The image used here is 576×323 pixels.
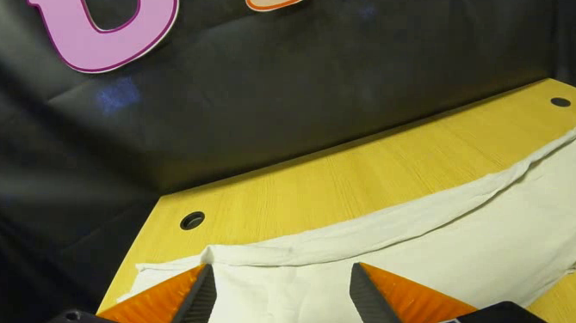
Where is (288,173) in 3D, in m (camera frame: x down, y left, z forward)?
(0.029, -0.002, 0.564)

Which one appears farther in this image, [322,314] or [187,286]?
[322,314]

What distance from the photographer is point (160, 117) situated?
1.528 ft

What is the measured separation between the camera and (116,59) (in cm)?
38.0

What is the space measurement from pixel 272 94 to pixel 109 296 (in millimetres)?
512

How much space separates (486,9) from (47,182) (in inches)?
42.00

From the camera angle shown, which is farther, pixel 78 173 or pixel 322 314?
pixel 78 173

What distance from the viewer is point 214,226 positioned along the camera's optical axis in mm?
483

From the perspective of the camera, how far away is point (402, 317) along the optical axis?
8.7 cm

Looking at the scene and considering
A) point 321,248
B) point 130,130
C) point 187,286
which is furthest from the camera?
point 130,130

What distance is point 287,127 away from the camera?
50.8cm

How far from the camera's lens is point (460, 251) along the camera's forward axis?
0.871 feet

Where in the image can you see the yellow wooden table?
[335, 181]

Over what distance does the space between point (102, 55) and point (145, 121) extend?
0.553ft

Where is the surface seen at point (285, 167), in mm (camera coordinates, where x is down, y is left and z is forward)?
(14, 5, 592)

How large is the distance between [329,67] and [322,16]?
10.0 cm

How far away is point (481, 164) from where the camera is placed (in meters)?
0.391

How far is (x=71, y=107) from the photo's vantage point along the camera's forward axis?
412 mm
